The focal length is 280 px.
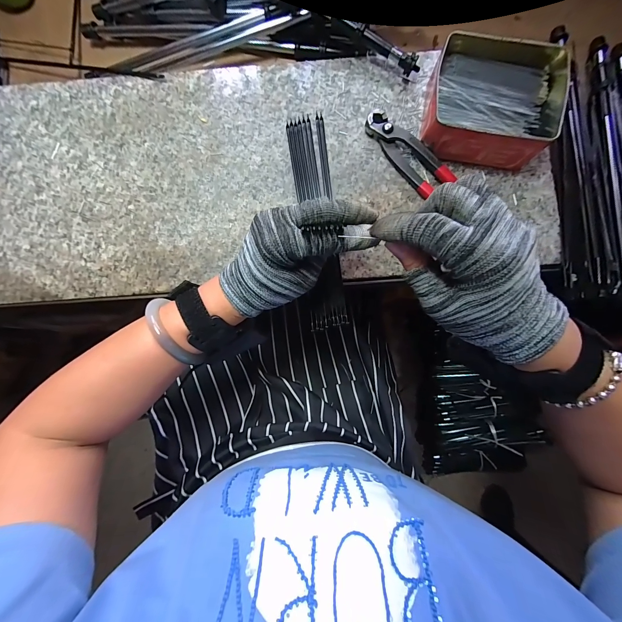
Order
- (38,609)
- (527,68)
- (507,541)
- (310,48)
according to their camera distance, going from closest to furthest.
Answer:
(38,609) → (507,541) → (527,68) → (310,48)

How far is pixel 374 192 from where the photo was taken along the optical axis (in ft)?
1.02

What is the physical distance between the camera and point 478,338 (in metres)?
0.18

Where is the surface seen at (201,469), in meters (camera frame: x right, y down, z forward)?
(-0.134, 0.194, 0.343)

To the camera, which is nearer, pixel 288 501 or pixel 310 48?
pixel 288 501

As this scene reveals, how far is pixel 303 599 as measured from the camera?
17.0 cm

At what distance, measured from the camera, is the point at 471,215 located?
159mm

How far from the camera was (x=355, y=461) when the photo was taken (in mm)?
273

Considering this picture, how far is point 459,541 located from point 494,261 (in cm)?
20.0

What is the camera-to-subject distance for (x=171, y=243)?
1.016ft

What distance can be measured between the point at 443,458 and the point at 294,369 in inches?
30.56

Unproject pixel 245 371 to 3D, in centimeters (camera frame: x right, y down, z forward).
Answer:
(-10.2, 9.4, 43.8)

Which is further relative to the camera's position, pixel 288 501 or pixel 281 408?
pixel 281 408

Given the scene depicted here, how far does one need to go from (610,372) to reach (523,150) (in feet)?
0.73

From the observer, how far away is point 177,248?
309mm

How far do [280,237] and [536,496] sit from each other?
128.5 cm

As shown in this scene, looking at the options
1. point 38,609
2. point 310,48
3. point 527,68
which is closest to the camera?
point 38,609

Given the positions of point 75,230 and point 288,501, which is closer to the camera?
point 288,501

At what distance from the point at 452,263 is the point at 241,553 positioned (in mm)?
224

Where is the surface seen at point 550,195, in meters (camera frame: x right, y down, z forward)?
(0.261, -0.126, 0.304)

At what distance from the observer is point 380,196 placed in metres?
0.31

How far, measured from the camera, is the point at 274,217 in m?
0.20

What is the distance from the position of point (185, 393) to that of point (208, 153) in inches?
13.07
